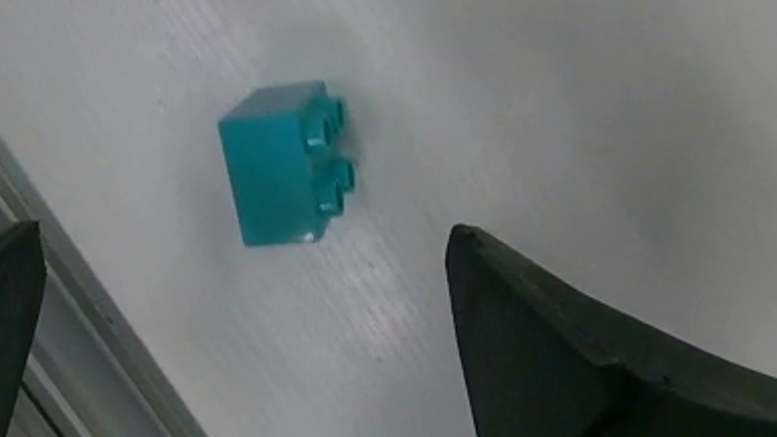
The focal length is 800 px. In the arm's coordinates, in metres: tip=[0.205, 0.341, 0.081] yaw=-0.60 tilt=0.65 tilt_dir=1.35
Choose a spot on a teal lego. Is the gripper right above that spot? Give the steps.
Teal lego: pixel (288, 170)
Going straight down, the gripper lands at: (289, 183)
Gap right in the image ≈ -0.001 m
Gap up in the image ≈ 0.003 m
Image right, in the arm's axes = (cos(yaw), sin(yaw)) = (cos(-0.60), sin(-0.60)) = (0.825, -0.565)
Image up, in the arm's axes = (-sin(yaw), cos(yaw)) = (0.565, 0.825)
Move = gap right * image right + gap up * image up = -0.001 * (0.825, -0.565) + 0.003 * (0.565, 0.825) = (0.001, 0.003) m
Target = tip + move = (0.205, 0.341) + (0.001, 0.003) = (0.206, 0.344) m
Length of the move = sqrt(0.001^2 + 0.003^2) = 0.003 m
Lined up (within 0.02 m)? 0.003 < 0.02, so yes
